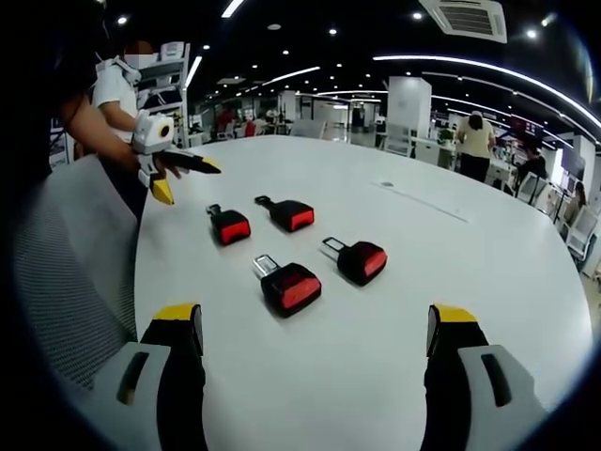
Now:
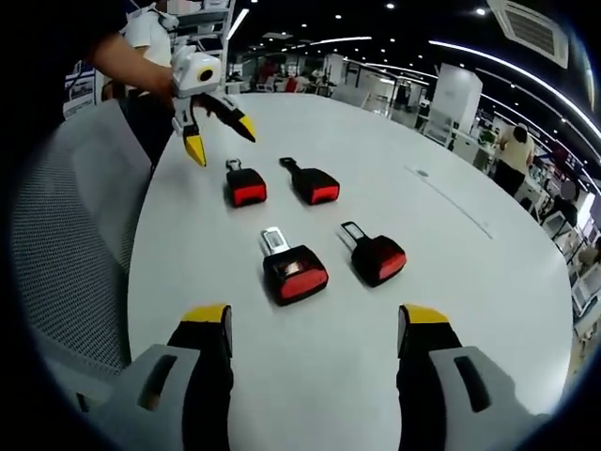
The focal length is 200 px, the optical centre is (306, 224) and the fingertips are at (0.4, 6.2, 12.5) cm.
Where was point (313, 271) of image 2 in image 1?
[306, 280]
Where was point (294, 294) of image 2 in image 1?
[295, 303]
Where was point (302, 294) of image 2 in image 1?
[302, 302]
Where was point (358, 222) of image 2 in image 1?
[336, 236]
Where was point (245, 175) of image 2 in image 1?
[227, 216]
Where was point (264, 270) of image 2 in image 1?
[262, 290]
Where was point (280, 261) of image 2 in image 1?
[276, 279]
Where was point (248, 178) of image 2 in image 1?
[231, 218]
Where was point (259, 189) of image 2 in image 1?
[243, 225]
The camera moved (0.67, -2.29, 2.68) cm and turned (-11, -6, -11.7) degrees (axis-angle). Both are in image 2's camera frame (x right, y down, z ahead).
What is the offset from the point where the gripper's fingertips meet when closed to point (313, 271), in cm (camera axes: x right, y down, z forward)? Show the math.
Same point in image 1: (306, 280)
Lens distortion: small
Without the rotation = (306, 280) rotated by (11, 6, 11.7) degrees = (319, 242)
Parallax in y = 242 - 271 = -29 px
Pixels from centre = 242 - 224 = 18 px
Depth = (focal length * move down - pixels from centre * move ahead) / parallax = (200 * (-2.29) - 18 * 2.68) / (-29) = (-458 - 48.24) / (-29) = -506.24 / (-29) = 17.5 cm
Right of the camera: about 0.5 cm
Down from the camera: about 4.2 cm
Offset = (right, down, depth) - fingertips = (0.5, 4.2, 17.5) - (0.4, 6.2, 12.5) = (0.1, -2.0, 5.0) cm
If I closed now, would that point be between the fingertips? no
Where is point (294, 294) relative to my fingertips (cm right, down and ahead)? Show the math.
Same point in image 1: (295, 303)
Lens distortion: small
Without the rotation = (295, 303) rotated by (11, 6, 11.7) degrees = (305, 260)
Parallax in y = 260 - 294 = -34 px
Pixels from centre = 260 - 224 = 36 px
Depth = (focal length * move down - pixels from centre * move ahead) / parallax = (200 * (-2.29) - 36 * 2.68) / (-34) = (-458 - 96.48) / (-34) = -554.48 / (-34) = 16.3 cm
Right of the camera: about -1.0 cm
Down from the camera: about 6.0 cm
Offset = (right, down, depth) - fingertips = (-1.0, 6.0, 16.3) - (0.4, 6.2, 12.5) = (-1.4, -0.2, 3.8) cm
If I closed now, would that point be between the fingertips? no
